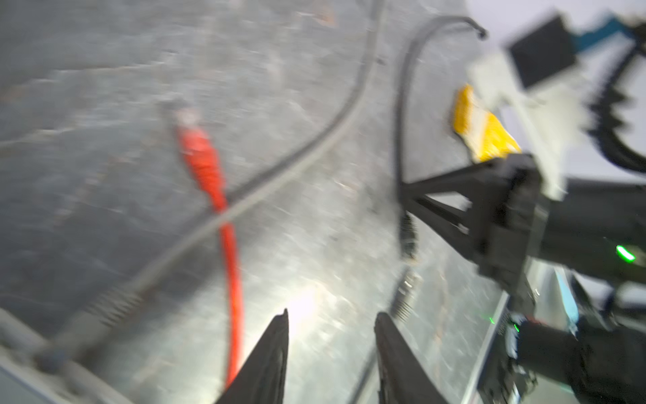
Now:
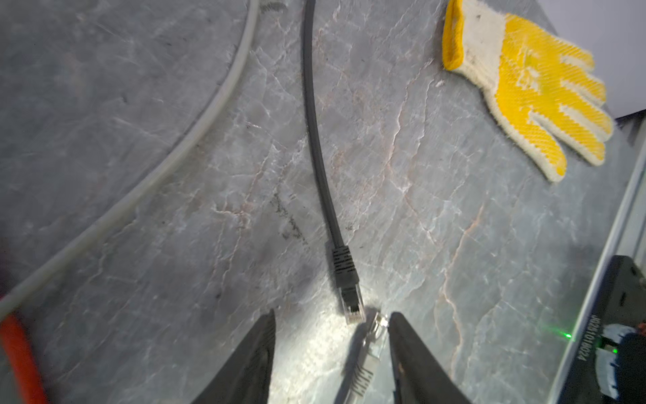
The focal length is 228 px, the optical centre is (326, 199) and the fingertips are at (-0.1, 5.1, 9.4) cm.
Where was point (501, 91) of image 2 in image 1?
[480, 155]
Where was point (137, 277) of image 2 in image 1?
[295, 213]
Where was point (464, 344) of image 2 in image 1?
[448, 309]
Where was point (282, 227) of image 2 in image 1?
[370, 205]
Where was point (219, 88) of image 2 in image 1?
[351, 104]
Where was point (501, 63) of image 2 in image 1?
[483, 139]
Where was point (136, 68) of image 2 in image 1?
[308, 74]
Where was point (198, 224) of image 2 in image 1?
[329, 189]
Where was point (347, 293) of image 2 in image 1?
[408, 246]
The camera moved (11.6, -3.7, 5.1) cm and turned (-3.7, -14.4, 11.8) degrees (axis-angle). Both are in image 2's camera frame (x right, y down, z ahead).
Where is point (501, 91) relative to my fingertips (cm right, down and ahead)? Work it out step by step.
Match in image 1: (480, 155)
Lens distortion: small
With the camera's turn undone = (480, 155) rotated by (3.7, 14.4, -11.8) degrees = (569, 81)
Shift in x = 569 - 501 = 68 px
Pixels from centre = 569 - 326 = 243 px
Depth = (focal length · move right - pixels from centre · move ahead) / shift = (228 · 11.6 - 243 · 5.1) / 68 = (2644.8 - 1239.3) / 68 = 1405.5 / 68 = 20.7 cm
Right of the camera ≈ 15.9 cm
Down from the camera ≈ -9.1 cm
Offset = (right, down, depth) - fingertips = (15.9, -9.1, 20.7) - (-0.1, 5.1, 9.4) = (16.0, -14.2, 11.3) cm
Would closing now pinch that exact spot? no
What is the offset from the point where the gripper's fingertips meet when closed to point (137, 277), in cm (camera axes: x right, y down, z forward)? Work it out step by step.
Match in image 1: (295, 213)
Lens distortion: small
With the camera's turn undone = (295, 213) rotated by (3.7, 14.4, -11.8) degrees = (354, 198)
Shift in x = 354 - 137 = 217 px
Pixels from centre = 354 - 326 = 28 px
Depth = (focal length · move right - pixels from centre · move ahead) / shift = (228 · 11.6 - 28 · 5.1) / 217 = (2644.8 - 142.8) / 217 = 2502 / 217 = 11.5 cm
Right of the camera ≈ -9.6 cm
Down from the camera ≈ 3.7 cm
Offset = (right, down, depth) - fingertips = (-9.6, 3.7, 11.5) - (-0.1, 5.1, 9.4) = (-9.5, -1.4, 2.1) cm
Would closing now pinch that exact spot? no
